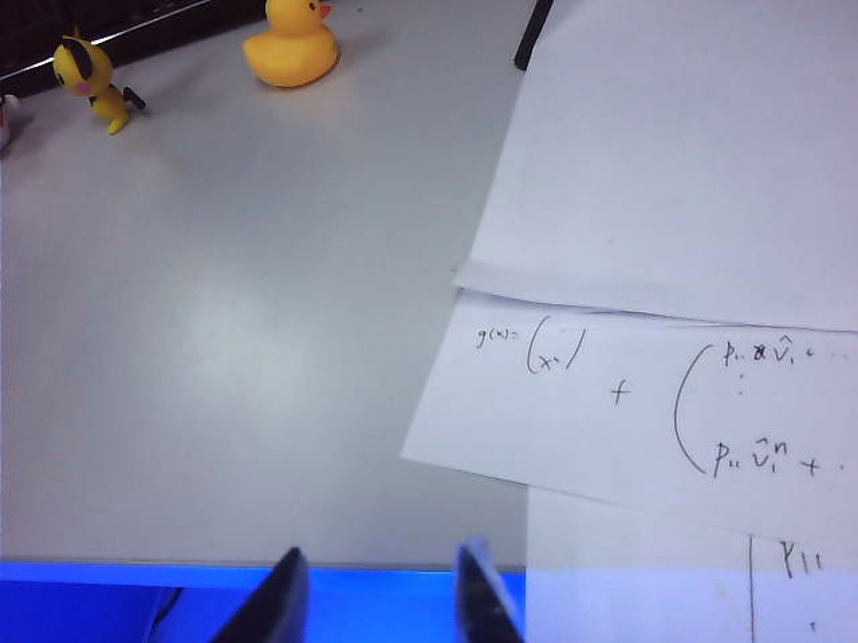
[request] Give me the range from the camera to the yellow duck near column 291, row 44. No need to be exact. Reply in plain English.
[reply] Seen from the camera, the yellow duck near column 291, row 44 lies at a depth of 0.32m.
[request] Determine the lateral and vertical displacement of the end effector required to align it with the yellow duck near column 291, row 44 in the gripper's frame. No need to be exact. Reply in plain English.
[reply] Getting the TCP in line with the yellow duck near column 291, row 44 takes 0.07m to the left and 0.04m up.
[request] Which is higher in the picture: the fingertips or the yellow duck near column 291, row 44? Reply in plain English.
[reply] The yellow duck near column 291, row 44 is higher in the picture.
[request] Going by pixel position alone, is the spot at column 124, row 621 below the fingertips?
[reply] Yes.
